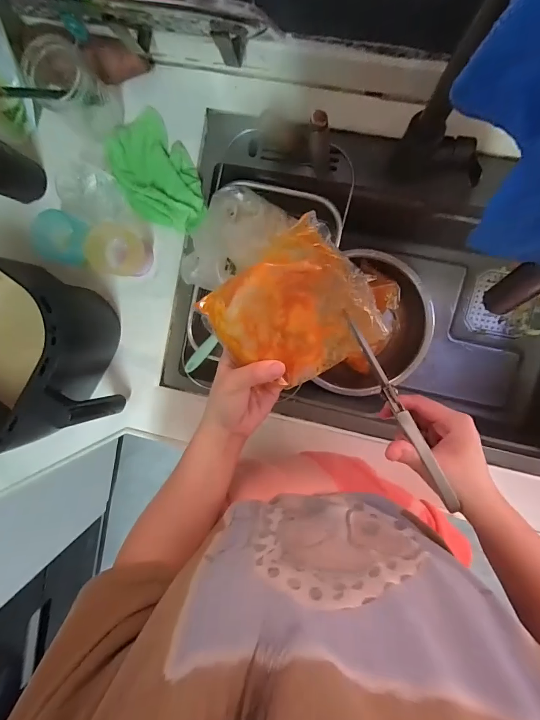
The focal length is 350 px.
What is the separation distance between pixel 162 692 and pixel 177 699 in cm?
1.2

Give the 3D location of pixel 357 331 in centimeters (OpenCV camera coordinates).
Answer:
(8.0, -2.6, 31.9)

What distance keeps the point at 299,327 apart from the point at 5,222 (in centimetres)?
59.1

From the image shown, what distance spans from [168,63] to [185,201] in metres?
0.21

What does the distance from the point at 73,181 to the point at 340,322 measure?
49.1 cm

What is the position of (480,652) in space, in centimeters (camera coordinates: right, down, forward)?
(12.9, 17.9, 21.2)

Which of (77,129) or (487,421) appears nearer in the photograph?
(77,129)

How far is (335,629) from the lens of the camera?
0.22 meters

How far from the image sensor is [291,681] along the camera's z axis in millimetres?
194

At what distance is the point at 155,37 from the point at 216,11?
0.23 m

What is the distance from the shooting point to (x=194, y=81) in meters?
0.54

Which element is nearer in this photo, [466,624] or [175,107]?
[466,624]

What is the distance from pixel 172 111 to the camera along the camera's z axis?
1.779ft

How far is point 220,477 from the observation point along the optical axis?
14.91 inches

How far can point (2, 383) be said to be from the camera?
0.57 metres

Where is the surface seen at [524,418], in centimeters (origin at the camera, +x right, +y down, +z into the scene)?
(50.8, 11.6, 69.1)

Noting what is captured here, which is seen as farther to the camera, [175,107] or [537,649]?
[175,107]

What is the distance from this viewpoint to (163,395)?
1.960ft

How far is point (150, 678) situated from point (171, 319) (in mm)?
460

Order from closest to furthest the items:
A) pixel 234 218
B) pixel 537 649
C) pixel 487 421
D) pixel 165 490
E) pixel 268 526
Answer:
1. pixel 537 649
2. pixel 268 526
3. pixel 165 490
4. pixel 234 218
5. pixel 487 421

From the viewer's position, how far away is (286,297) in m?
0.32

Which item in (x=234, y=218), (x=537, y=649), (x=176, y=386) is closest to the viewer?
(x=537, y=649)

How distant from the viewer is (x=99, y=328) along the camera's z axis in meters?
0.53
